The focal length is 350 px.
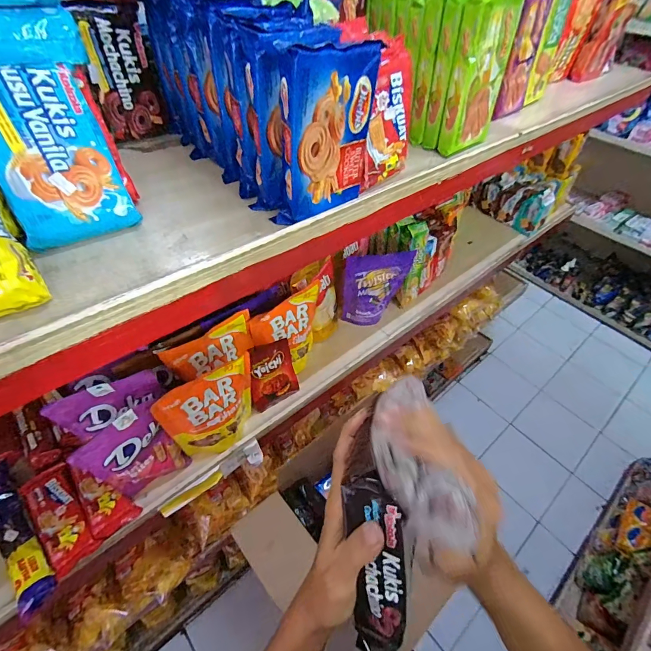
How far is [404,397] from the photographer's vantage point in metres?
0.284

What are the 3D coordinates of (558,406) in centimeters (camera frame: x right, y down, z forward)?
(116.6, 40.4, 176.6)

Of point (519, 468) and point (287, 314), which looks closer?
point (287, 314)

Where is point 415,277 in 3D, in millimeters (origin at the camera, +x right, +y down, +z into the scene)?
(226, -120, 886)

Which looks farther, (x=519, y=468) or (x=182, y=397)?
(x=519, y=468)

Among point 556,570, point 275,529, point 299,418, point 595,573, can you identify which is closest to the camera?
point 275,529

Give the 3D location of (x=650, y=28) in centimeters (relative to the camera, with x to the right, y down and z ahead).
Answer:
(145.0, -132.3, 157.4)

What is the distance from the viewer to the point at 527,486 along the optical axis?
1489mm

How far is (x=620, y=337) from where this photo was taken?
1.997 metres

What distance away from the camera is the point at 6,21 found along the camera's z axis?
317mm

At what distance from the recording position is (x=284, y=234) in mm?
405

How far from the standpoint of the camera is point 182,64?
1.507ft

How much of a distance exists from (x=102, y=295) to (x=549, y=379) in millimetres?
2080

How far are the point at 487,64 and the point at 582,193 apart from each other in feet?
6.676

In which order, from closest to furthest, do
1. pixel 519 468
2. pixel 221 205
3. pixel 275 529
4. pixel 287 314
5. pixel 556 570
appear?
pixel 221 205 < pixel 287 314 < pixel 275 529 < pixel 556 570 < pixel 519 468

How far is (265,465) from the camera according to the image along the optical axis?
2.871 ft

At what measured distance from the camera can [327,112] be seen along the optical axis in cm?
35.7

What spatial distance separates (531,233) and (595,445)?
3.736 ft

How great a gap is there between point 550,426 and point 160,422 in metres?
1.807

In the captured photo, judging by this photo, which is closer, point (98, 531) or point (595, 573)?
point (98, 531)

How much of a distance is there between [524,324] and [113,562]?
2218 mm

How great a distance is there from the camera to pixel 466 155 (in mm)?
588

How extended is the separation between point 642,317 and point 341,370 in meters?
2.161
